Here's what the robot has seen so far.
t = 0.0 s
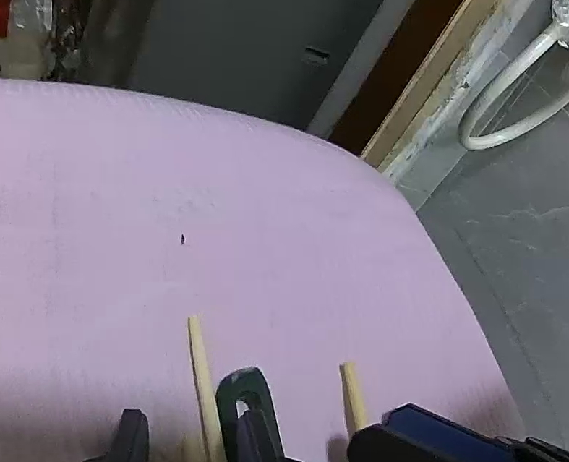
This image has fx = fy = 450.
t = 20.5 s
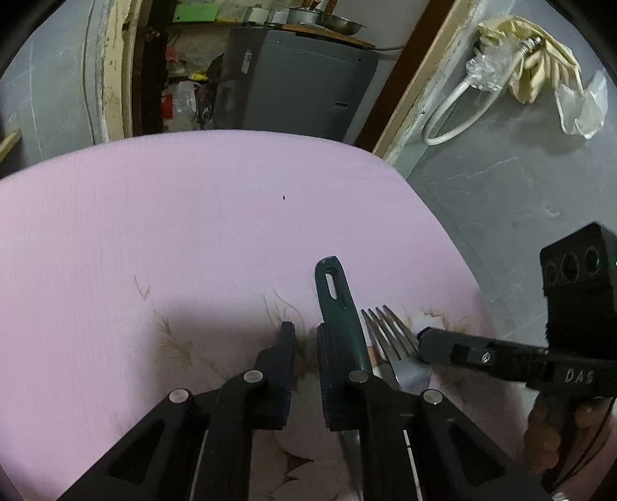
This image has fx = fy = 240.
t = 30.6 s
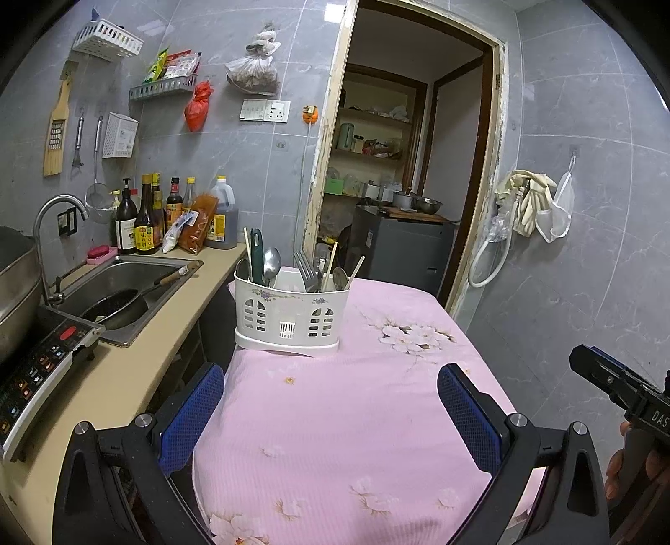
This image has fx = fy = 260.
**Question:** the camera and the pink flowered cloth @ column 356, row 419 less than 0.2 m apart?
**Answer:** No.

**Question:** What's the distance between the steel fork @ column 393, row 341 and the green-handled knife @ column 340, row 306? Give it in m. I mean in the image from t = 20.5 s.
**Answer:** 0.041

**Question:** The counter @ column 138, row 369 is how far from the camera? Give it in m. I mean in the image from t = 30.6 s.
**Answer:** 0.306

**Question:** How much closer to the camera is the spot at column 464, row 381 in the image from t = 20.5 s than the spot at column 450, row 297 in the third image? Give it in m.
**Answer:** 1.030

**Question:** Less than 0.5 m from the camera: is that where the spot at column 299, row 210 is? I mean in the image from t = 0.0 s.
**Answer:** Yes.

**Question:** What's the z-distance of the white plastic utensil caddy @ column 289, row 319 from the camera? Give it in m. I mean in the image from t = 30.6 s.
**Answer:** 0.400

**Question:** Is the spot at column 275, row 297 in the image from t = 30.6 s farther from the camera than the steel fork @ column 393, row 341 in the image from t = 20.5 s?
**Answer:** Yes.

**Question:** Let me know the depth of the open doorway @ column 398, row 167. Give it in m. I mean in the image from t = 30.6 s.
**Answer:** 2.074

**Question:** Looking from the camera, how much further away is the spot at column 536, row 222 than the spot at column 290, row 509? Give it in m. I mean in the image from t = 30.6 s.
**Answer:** 0.478

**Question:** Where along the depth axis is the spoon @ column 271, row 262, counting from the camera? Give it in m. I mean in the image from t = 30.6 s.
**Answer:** 0.433

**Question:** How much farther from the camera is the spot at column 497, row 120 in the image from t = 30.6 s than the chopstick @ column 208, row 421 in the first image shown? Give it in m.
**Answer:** 0.634

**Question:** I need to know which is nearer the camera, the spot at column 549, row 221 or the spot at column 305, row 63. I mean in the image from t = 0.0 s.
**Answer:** spot at column 549, row 221

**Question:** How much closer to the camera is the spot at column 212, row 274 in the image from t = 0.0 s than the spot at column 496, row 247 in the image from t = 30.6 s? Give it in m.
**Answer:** 0.829

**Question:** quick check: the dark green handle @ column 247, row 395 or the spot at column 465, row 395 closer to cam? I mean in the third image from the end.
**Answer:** dark green handle @ column 247, row 395

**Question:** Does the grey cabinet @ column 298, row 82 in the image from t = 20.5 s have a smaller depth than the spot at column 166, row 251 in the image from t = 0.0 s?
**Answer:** No.

